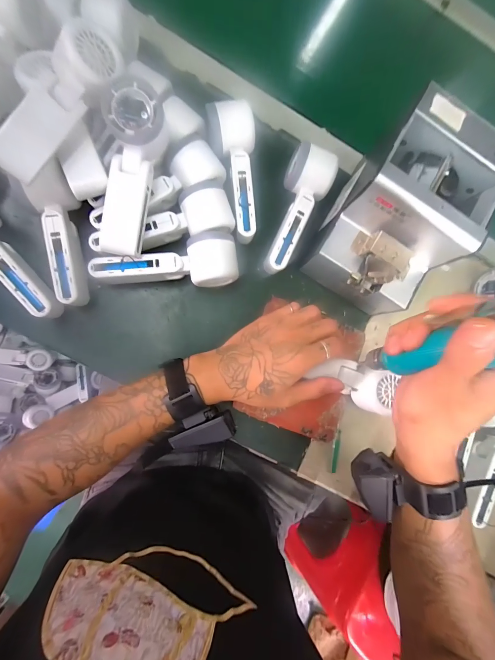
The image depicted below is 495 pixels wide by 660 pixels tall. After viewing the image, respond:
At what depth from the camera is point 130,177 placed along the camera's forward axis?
306 millimetres

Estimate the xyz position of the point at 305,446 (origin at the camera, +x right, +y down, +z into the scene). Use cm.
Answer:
(7.6, 15.4, 38.1)

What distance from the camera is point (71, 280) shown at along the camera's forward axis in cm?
31.7

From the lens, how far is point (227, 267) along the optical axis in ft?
1.147

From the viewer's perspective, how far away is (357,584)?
2.179 ft

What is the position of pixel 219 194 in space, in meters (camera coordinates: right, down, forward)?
(-0.033, -0.161, 0.346)

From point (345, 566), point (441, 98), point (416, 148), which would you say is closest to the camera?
point (441, 98)

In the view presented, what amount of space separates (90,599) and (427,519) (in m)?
0.283

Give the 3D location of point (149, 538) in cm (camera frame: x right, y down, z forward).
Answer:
(-11.5, 24.5, 34.1)

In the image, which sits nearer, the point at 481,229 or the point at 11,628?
the point at 11,628

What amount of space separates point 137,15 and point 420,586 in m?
0.706

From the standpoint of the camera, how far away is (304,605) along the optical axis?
102.3 cm

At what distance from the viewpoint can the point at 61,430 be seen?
0.901 ft

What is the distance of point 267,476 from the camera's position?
19.76 inches

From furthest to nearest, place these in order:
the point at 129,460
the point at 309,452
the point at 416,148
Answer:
1. the point at 129,460
2. the point at 309,452
3. the point at 416,148

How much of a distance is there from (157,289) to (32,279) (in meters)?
0.130

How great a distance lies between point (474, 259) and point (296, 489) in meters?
0.464

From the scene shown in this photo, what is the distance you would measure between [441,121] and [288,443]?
385 millimetres

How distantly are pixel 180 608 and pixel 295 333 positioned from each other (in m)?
0.252

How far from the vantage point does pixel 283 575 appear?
380mm

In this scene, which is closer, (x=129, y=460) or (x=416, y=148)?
(x=416, y=148)

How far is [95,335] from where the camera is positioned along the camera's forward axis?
14.16 inches
